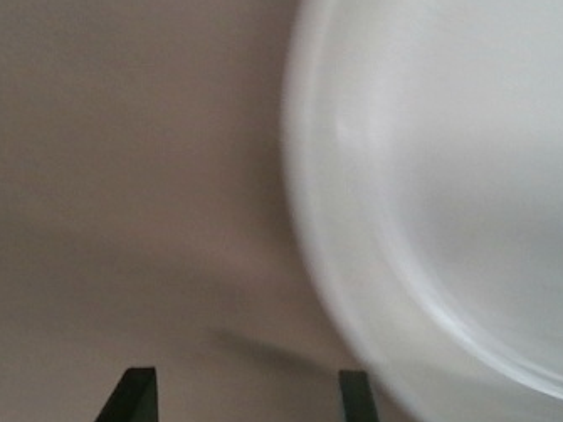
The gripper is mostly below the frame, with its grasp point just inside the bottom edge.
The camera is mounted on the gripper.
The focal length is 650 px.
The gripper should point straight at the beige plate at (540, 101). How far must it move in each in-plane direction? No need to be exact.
The alignment correction needed for the beige plate at (540, 101) in the gripper frame is 0.07m right and 0.08m up.
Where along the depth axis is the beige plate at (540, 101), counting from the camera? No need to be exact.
In this image, the depth of the beige plate at (540, 101) is roughly 0.16m.
